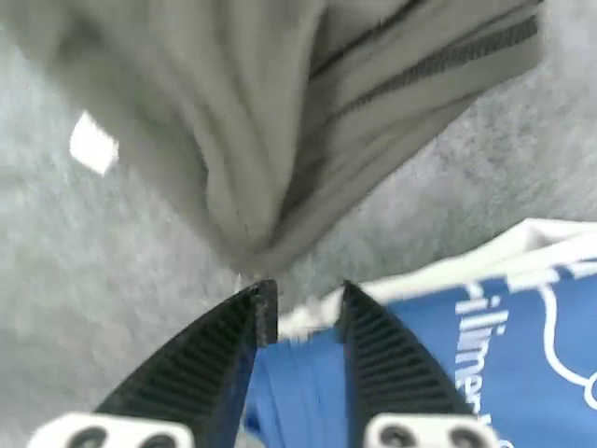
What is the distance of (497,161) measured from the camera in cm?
18.7

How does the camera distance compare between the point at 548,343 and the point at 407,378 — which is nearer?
the point at 407,378

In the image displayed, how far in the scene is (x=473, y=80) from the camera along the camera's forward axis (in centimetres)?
17.3

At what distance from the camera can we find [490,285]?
173 millimetres

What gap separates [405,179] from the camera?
0.604ft

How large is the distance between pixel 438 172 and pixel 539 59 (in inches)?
2.35

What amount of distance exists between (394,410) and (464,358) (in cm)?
10.1

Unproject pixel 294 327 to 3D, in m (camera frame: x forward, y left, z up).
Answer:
(0.192, 0.006, -0.047)

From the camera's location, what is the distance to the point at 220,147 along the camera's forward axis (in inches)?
6.40

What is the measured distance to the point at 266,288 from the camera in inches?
5.08

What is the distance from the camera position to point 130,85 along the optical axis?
0.504ft

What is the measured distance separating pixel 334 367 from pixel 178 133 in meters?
0.106

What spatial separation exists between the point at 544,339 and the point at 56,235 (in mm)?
200

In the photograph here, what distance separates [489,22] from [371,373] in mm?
145

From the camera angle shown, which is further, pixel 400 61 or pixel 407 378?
pixel 400 61

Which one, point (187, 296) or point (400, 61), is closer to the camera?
point (400, 61)

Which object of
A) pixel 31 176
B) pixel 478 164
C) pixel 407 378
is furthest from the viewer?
pixel 478 164

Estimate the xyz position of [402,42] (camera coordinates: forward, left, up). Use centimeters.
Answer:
(16.3, -3.7, 7.0)

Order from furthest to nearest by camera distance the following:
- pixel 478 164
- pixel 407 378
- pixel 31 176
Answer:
pixel 478 164 > pixel 31 176 > pixel 407 378

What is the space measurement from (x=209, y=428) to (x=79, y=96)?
0.129m

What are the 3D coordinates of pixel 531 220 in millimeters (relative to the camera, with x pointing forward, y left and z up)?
(200, -106, 2)

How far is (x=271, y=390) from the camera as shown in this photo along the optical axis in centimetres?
15.1

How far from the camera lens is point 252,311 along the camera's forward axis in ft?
0.390
